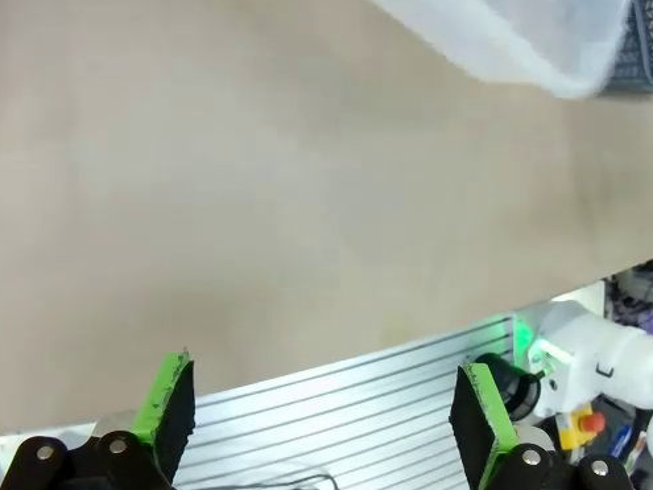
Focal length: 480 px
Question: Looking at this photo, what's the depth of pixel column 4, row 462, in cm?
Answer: 51.2 cm.

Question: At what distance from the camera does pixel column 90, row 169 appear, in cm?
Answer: 39.8 cm or so.

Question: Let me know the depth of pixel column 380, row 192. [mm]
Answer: Estimated at 495 mm.

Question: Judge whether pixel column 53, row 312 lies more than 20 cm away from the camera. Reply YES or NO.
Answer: YES

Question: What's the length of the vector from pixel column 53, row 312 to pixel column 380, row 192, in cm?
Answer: ~35.1 cm

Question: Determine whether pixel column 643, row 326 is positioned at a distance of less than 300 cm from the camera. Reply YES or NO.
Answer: YES

